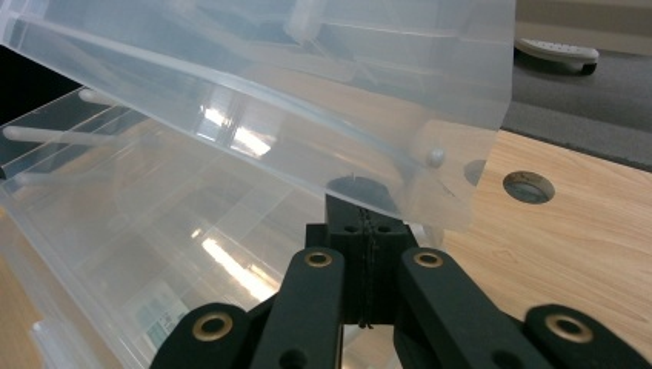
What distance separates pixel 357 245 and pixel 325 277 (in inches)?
0.69

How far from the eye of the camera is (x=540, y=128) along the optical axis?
1.34 meters

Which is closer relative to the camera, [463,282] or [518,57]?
[463,282]

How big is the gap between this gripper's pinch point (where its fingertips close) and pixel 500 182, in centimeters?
32.0

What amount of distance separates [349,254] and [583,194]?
1.221ft

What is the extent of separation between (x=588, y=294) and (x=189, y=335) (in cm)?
33.1

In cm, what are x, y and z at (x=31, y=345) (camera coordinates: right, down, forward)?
(-26.5, 14.6, 30.1)

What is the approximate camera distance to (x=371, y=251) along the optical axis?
3.24 inches

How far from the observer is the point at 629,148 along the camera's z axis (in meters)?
1.21

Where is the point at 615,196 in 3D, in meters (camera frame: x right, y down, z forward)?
(0.298, 0.012, 0.340)

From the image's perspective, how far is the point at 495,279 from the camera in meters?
0.29

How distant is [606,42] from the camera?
3.519 feet

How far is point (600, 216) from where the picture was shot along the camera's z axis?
0.33 meters

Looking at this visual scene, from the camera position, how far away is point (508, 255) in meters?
0.31

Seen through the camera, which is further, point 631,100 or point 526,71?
point 526,71

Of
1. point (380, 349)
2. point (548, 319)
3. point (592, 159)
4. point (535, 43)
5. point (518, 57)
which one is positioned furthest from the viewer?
point (518, 57)

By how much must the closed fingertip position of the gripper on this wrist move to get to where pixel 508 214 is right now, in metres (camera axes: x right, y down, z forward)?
(0.178, 0.025, 0.227)

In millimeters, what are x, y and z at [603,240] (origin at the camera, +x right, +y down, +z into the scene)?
(258, 52, 307)

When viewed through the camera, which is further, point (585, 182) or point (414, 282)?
point (585, 182)

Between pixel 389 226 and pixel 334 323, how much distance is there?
0.04 m

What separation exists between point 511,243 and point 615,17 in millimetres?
1164

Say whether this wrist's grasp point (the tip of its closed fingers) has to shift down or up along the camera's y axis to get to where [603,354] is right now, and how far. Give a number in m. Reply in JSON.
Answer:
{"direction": "down", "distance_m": 0.019}

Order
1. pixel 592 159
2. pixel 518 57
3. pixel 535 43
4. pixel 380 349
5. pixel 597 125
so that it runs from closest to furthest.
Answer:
pixel 380 349 → pixel 592 159 → pixel 597 125 → pixel 535 43 → pixel 518 57

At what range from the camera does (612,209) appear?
1.079 ft

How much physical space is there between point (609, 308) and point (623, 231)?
0.294 feet

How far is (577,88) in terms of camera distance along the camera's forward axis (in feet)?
4.89

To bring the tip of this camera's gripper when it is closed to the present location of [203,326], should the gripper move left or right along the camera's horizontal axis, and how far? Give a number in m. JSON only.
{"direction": "left", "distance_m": 0.030}
